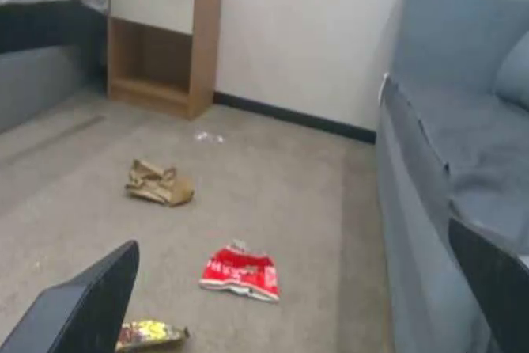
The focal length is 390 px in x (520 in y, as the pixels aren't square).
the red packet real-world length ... 15cm.
